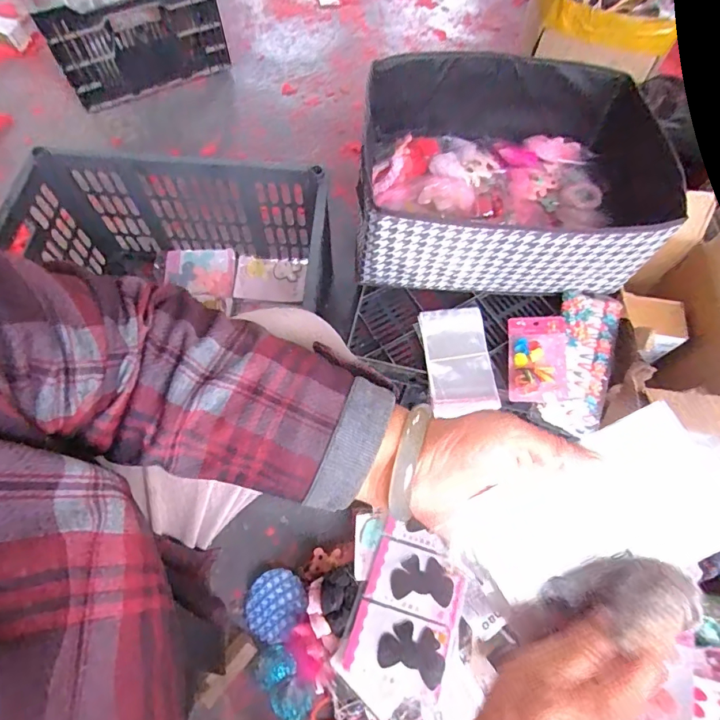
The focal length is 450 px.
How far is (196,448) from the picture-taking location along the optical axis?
0.926ft

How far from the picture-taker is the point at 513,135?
2.506 feet

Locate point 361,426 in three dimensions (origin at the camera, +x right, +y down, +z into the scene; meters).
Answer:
(0.001, 0.040, 0.271)

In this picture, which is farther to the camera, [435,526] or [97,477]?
[435,526]

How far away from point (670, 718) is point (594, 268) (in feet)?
1.987

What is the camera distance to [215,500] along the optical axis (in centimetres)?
38.1

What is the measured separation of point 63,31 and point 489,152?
39.86 inches

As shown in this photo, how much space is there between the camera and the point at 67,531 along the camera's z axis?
7.79 inches

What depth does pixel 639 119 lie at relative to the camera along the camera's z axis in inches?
27.98

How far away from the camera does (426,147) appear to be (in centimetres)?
76.2

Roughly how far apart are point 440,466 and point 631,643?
129mm

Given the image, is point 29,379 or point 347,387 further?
point 347,387

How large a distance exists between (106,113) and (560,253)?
122.0 cm

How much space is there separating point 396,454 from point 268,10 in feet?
5.216

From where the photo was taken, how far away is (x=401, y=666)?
1.908 feet

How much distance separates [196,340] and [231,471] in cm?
8.6

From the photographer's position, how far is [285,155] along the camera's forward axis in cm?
111.6

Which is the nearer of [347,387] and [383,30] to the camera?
[347,387]

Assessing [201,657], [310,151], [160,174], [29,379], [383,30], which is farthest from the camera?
[383,30]

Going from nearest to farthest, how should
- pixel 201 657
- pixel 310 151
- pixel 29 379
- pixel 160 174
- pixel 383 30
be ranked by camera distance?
pixel 29 379
pixel 201 657
pixel 160 174
pixel 310 151
pixel 383 30

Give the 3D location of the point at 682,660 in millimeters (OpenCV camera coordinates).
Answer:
(451, 422, 634)

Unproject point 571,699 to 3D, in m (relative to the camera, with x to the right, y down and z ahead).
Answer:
(0.106, 0.170, 0.227)

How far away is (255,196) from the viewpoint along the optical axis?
77.7 cm
